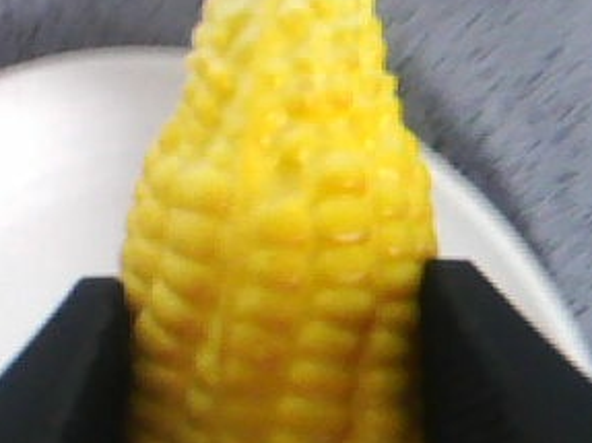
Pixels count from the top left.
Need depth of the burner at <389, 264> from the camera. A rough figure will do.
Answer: There isn't a burner in this view.
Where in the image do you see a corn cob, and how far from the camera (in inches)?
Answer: <281, 312>, 4 inches
